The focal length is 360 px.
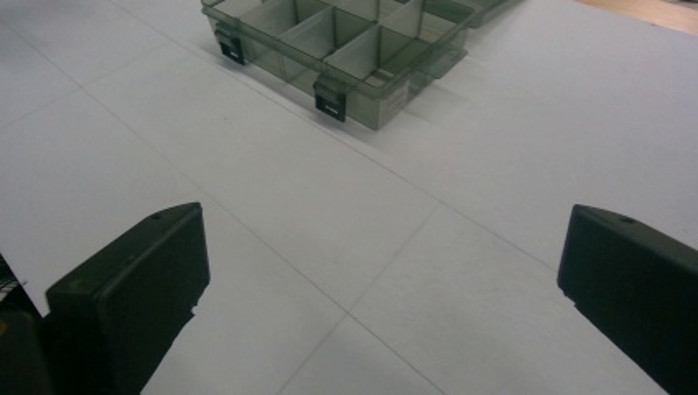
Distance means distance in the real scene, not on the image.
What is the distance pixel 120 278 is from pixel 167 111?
265mm

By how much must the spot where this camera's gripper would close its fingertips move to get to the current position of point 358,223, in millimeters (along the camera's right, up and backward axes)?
(-3, -10, -111)

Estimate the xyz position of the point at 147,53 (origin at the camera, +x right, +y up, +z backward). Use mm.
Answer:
(-189, 135, -334)

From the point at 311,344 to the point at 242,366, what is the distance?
35 millimetres

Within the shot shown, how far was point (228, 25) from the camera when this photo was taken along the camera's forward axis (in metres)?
0.29

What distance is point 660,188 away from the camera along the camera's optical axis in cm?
23.2

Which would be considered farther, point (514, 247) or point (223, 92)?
point (223, 92)

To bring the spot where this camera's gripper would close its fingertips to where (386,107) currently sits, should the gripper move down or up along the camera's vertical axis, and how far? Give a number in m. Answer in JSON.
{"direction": "up", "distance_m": 0.069}

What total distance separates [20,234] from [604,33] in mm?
494

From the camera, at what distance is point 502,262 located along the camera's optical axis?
20.5cm

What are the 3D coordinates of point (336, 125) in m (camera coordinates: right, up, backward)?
(-0.009, 0.054, -0.271)

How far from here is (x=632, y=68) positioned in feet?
0.99

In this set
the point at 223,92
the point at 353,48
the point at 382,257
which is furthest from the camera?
the point at 223,92

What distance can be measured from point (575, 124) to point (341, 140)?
17.6cm

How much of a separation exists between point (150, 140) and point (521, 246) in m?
0.27

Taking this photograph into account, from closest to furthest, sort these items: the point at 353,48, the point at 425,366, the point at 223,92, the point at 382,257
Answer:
the point at 425,366 < the point at 382,257 < the point at 353,48 < the point at 223,92

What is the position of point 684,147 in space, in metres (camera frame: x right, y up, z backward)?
(0.237, 0.035, -0.251)

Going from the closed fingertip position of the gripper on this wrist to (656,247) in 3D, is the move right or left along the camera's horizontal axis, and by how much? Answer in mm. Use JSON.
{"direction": "right", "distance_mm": 50}

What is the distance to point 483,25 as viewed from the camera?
13.60 inches

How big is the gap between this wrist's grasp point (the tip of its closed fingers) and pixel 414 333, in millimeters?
100

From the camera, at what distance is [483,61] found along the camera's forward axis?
1.026 ft

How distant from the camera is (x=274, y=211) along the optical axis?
0.23 m

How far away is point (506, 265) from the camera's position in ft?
0.67

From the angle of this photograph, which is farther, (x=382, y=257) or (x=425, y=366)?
(x=382, y=257)

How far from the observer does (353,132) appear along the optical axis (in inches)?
10.51

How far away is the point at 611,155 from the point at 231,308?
26.9 centimetres
